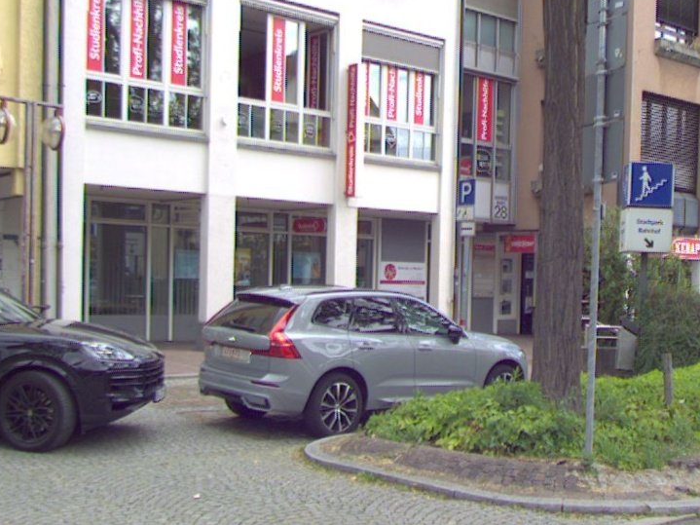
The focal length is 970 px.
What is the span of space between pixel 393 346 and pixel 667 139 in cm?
1603

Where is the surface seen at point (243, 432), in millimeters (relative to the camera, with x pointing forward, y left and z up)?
(10932, 1182, -1853)

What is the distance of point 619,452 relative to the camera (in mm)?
7847

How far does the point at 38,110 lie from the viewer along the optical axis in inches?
684

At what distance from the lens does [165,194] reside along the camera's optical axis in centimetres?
2080

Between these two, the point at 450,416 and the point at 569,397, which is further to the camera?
the point at 450,416

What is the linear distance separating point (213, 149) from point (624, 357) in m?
8.93

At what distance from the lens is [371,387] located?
11229 millimetres

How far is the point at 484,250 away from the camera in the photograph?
90.6 ft

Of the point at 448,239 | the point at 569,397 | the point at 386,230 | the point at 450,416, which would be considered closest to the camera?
the point at 569,397

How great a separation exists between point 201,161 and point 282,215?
16.5ft

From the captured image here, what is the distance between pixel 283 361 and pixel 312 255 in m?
13.9

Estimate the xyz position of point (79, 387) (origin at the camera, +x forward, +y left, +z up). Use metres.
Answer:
(9.51, 2.61, -1.16)

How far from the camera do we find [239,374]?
10814mm

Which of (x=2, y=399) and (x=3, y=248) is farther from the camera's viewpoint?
(x=3, y=248)

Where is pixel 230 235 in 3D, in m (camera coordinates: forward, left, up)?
(23.29, 2.83, 0.61)

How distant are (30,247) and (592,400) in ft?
38.0

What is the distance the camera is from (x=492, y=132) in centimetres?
2602

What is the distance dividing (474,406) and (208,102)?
12.1m

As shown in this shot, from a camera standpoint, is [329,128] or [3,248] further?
[329,128]

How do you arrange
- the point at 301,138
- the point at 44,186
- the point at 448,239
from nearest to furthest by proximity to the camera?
1. the point at 44,186
2. the point at 301,138
3. the point at 448,239

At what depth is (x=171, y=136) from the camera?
1900 cm

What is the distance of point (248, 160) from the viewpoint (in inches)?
789
